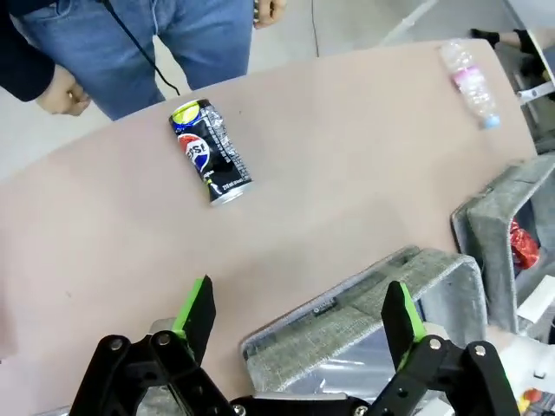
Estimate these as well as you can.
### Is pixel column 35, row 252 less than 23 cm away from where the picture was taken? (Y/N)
N

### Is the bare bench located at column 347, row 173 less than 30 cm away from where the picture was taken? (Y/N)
N

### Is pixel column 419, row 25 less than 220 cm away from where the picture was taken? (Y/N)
Y

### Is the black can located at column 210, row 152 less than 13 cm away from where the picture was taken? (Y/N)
N

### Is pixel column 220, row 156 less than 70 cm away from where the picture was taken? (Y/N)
Y

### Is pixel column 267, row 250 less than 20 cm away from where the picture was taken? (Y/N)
N

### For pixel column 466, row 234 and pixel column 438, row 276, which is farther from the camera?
Pixel column 466, row 234

